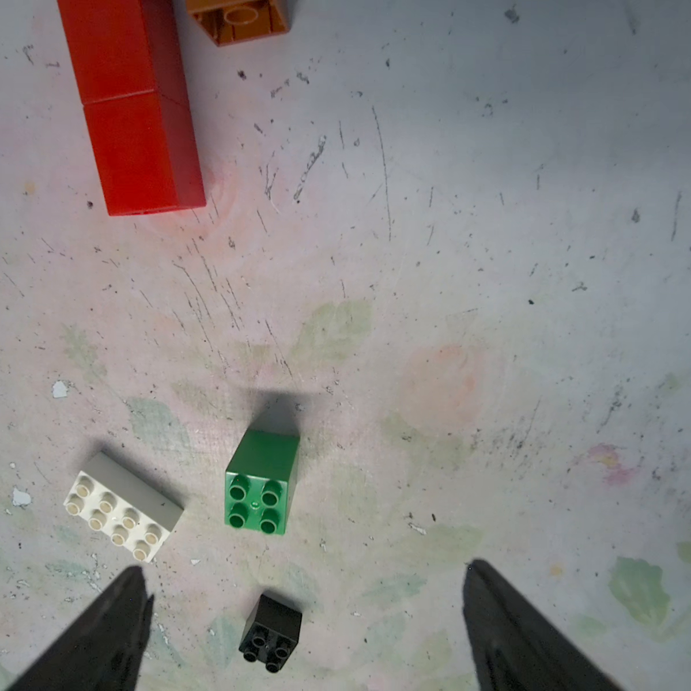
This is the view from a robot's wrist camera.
1. Sideways move to line up with the tall red block seen at <124, 41>, please.
Left by 2.6in.
2. The tall red block seen at <124, 41> — how far ahead of the fingertips along the approach axis?
Approximately 4.6in.
3. What is the up/down distance the TCP must travel in the tool frame to align with the tall red block seen at <124, 41>?
Up by 4.8in.
